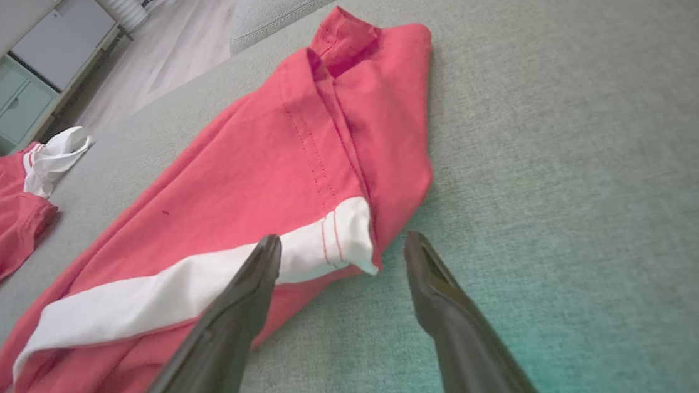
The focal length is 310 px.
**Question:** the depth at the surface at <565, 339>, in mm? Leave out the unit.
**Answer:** 101

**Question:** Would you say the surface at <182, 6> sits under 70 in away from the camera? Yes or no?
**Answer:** No

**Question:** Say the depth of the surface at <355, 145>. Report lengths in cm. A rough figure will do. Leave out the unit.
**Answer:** 14

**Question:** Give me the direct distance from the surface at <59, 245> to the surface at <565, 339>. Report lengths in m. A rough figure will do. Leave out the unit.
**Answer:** 0.38

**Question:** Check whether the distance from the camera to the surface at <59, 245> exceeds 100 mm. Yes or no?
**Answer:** Yes

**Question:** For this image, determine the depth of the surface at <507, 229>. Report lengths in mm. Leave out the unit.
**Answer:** 124

